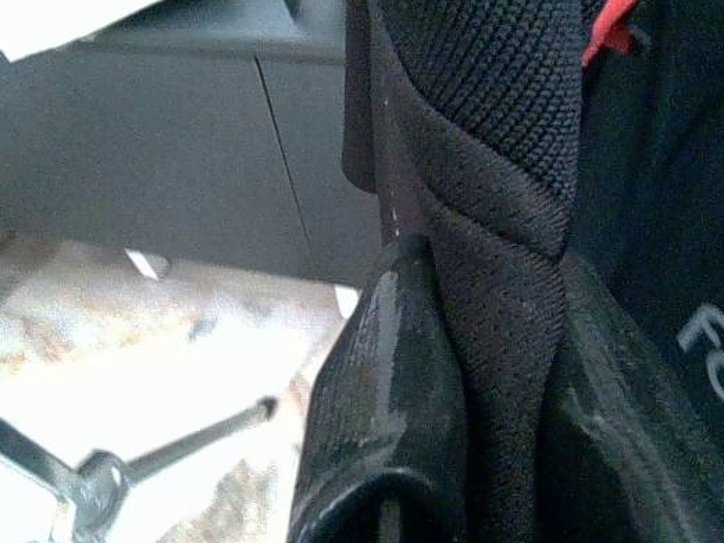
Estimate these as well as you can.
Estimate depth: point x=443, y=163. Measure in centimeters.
About 6.3 cm from the camera.

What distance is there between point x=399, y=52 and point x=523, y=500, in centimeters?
The distance is about 5.2 cm.

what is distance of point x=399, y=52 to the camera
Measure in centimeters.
Estimated at 6.4 cm.

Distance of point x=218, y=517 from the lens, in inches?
Approximately 30.6 in.

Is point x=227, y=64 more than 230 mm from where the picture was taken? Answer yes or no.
yes

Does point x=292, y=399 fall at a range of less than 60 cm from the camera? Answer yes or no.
no

